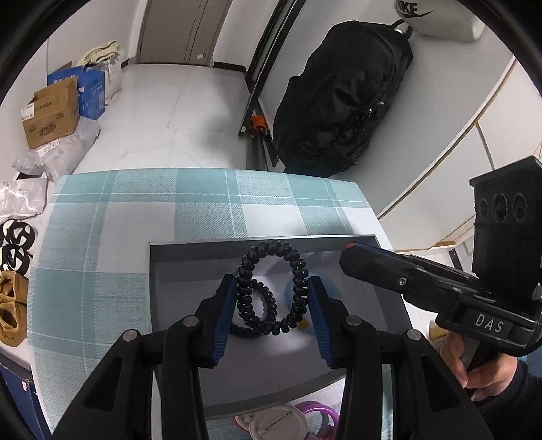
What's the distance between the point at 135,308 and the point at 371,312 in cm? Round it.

20 cm

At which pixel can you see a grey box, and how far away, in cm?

176,271, 13 cm

